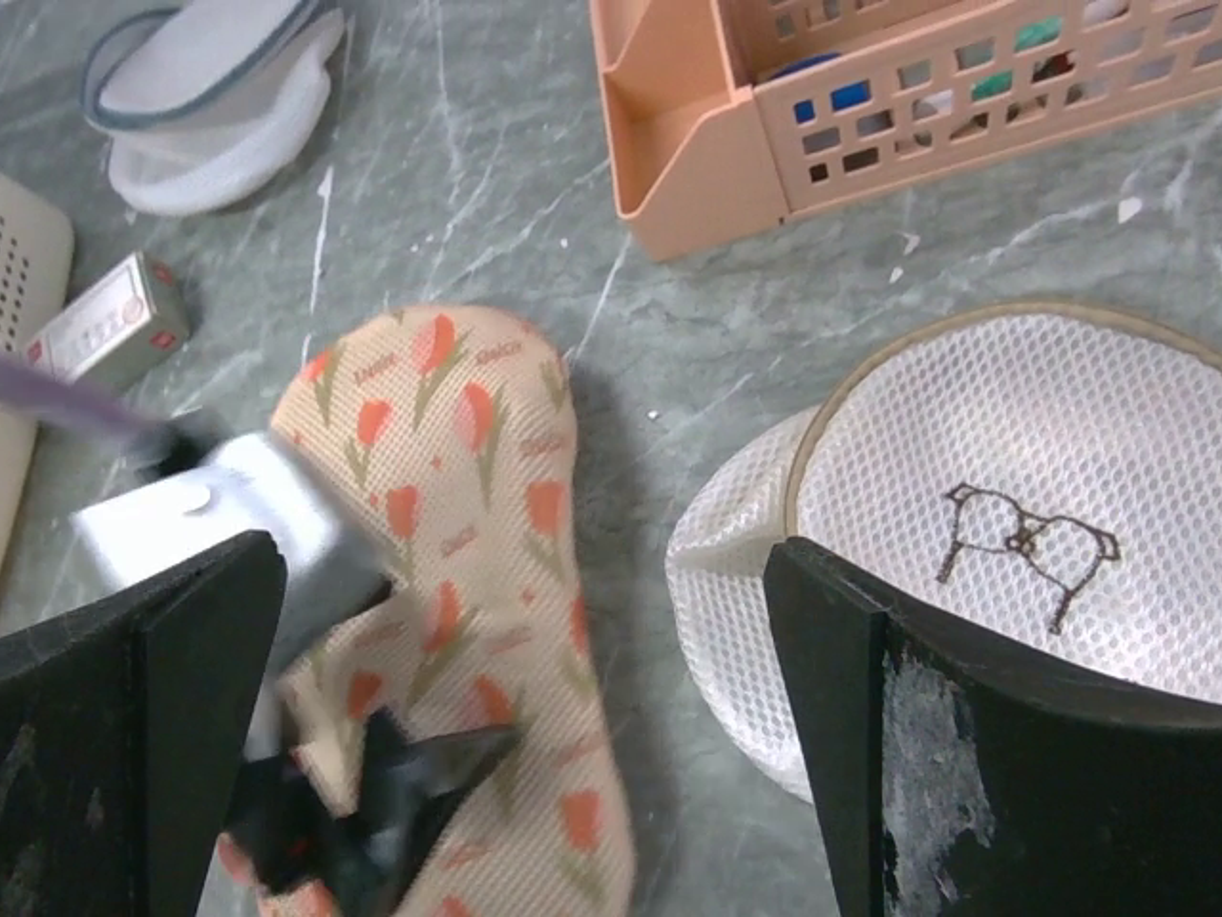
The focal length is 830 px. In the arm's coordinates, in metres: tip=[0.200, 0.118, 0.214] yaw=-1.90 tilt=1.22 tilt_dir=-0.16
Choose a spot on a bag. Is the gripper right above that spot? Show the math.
Bag: pixel (464, 478)
Where the gripper would land: (747, 643)
Error right in the picture ≈ -0.107 m
Error up in the picture ≈ 0.070 m
Picture right, in the arm's axes = (cos(yaw), sin(yaw)) = (cos(-1.90), sin(-1.90)) = (-0.323, -0.946)
Picture up, in the arm's axes = (-sin(yaw), cos(yaw)) = (0.946, -0.323)
Move = error right × picture right + error up × picture up = -0.107 × (-0.323, -0.946) + 0.070 × (0.946, -0.323) = (0.101, 0.079) m
Goal = tip + move = (0.200, 0.118) + (0.101, 0.079) = (0.301, 0.197) m
Distance to move = √(0.101² + 0.079²) = 0.128 m
Lined up (within 0.02 m)? 0.128 ≥ 0.02, so no
